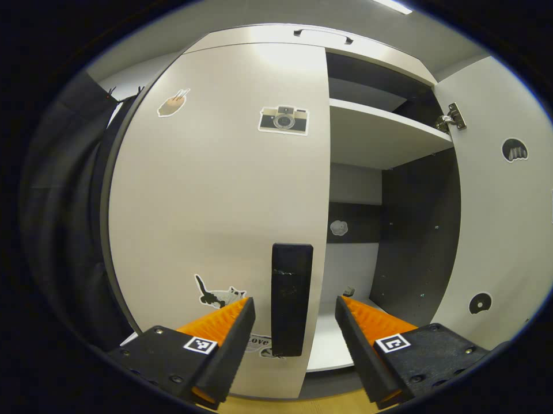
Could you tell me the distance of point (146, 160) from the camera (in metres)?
0.164

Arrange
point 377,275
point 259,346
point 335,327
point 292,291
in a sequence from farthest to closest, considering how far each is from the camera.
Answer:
1. point 377,275
2. point 335,327
3. point 259,346
4. point 292,291

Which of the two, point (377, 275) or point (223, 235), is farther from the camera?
point (377, 275)

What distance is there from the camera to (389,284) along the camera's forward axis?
0.368 m

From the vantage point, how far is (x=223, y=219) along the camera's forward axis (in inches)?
6.51

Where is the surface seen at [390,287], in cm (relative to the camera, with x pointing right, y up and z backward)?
(28.5, -23.5, -36.3)

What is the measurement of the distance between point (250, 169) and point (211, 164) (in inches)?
1.57

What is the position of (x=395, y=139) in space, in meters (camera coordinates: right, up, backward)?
(0.200, 0.135, -0.248)

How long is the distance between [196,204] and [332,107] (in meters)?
0.206

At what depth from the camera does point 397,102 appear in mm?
305

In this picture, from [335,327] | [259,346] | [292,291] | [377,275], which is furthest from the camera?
[377,275]

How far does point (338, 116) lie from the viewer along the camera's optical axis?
0.714 feet

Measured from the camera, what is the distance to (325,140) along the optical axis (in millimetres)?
172

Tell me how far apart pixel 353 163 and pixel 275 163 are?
0.327 metres

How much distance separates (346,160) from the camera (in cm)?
40.8

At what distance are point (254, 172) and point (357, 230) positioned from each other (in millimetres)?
398

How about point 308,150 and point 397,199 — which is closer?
point 308,150

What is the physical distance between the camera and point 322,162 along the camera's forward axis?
0.171 metres

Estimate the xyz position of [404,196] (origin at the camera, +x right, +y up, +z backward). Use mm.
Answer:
(295, 30, -354)

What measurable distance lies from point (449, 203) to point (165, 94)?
1.584 ft

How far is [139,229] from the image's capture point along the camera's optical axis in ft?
0.526

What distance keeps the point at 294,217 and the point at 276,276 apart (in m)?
0.064
